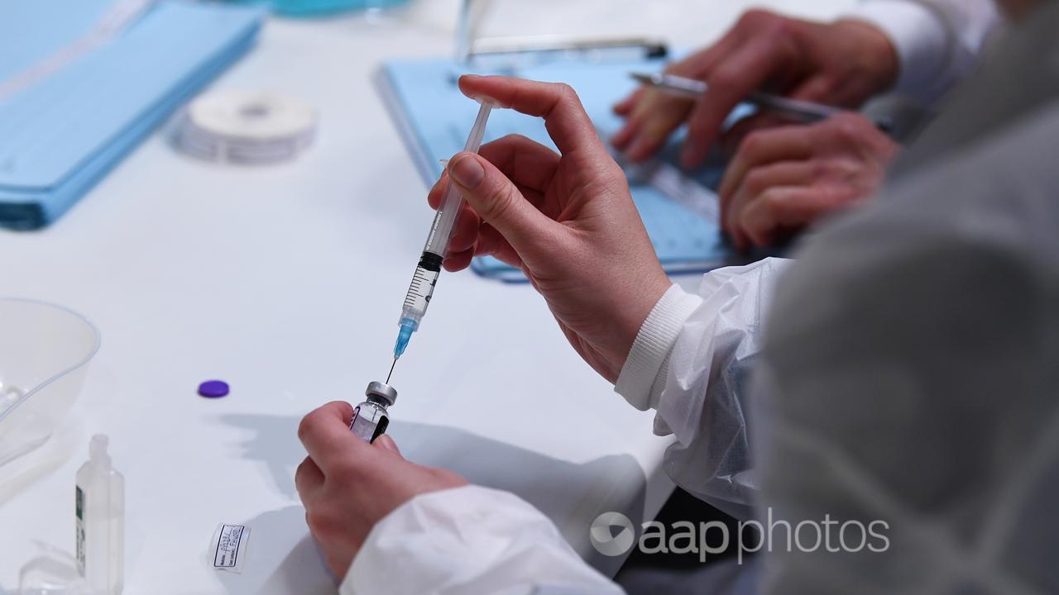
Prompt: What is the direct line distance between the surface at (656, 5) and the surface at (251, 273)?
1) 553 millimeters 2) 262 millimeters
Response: 1)

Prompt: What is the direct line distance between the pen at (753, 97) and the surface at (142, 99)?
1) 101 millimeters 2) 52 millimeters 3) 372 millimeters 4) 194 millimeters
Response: 3)

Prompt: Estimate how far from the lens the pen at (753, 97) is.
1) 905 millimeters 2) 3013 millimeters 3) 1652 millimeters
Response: 1)

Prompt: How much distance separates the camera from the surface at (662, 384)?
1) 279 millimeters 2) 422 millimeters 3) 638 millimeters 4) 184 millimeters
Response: 3)

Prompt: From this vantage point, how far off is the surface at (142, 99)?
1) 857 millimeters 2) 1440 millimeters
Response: 1)

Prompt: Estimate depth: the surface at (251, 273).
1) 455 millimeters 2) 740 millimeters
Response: 2)

